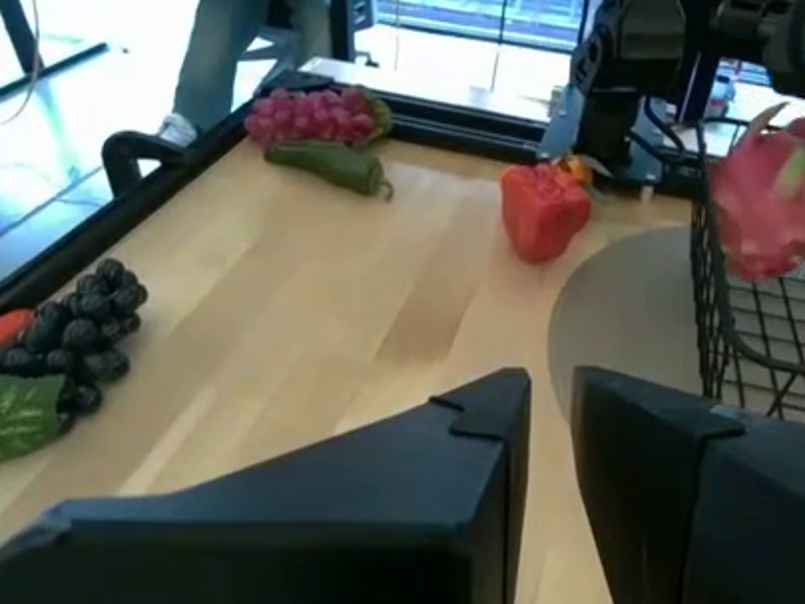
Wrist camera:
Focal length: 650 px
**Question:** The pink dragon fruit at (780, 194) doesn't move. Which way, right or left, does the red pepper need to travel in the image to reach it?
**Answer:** right

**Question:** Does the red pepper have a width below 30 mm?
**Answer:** no

